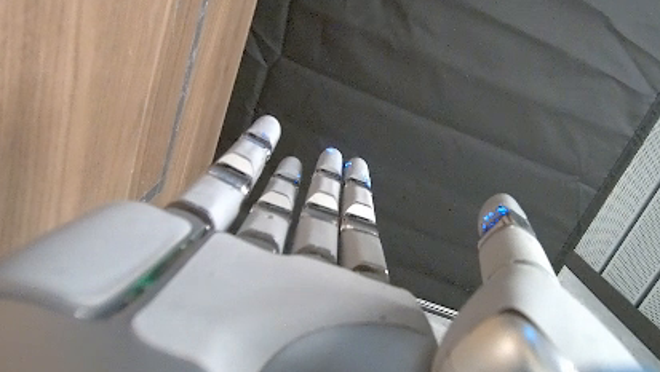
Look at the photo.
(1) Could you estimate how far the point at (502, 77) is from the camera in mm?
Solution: Roughly 656 mm from the viewpoint.
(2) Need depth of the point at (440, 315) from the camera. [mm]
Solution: I'd say 847 mm.
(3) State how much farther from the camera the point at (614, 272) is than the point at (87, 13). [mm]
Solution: 1147 mm more distance.
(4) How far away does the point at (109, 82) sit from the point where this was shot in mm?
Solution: I'd say 275 mm.
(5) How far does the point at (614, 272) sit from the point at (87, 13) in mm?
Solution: Approximately 1803 mm.
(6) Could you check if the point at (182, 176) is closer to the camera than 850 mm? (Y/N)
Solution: Y.
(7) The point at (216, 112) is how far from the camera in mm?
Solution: 621 mm or so.
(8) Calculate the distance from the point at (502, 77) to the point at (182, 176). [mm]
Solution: That's roughly 589 mm.
